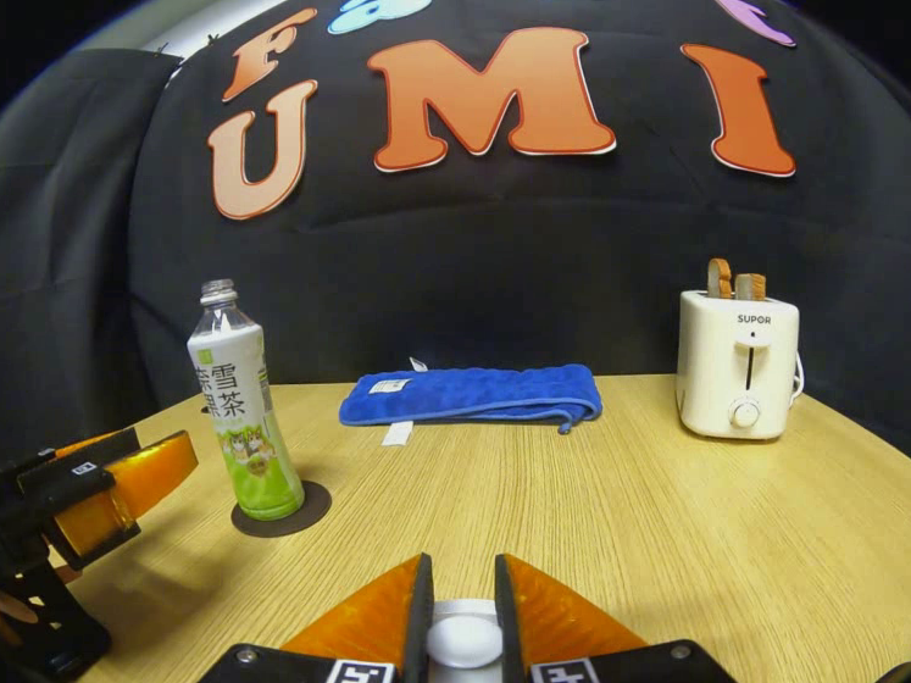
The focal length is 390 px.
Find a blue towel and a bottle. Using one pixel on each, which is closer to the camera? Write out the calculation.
Blue towel: pixel (446, 394), depth ≈ 55.8 cm
Bottle: pixel (229, 339), depth ≈ 24.0 cm
Comparison: 24.0 < 55.8
Closer to the camera: bottle
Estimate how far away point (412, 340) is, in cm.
70.0
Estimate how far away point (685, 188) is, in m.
0.471
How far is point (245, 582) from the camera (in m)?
0.220
